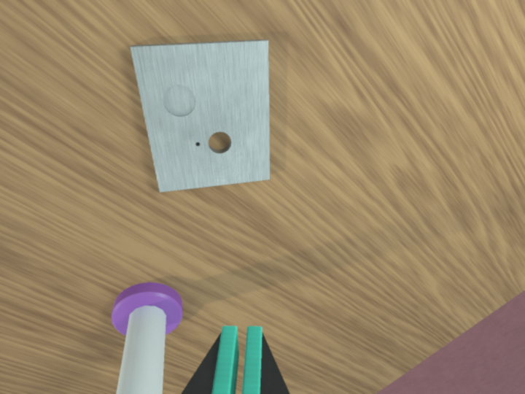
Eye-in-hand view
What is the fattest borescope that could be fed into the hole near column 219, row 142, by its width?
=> 0.024 metres
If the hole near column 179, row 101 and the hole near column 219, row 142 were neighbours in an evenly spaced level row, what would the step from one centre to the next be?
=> 0.058 metres
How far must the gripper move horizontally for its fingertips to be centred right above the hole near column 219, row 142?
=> 0.035 metres
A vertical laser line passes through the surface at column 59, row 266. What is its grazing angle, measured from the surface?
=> 90°
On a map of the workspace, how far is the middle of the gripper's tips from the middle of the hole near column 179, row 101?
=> 0.025 metres
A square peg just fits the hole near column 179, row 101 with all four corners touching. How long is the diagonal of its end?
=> 0.031 metres
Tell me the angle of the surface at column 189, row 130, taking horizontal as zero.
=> 0°
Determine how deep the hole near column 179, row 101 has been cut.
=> 0.003 metres
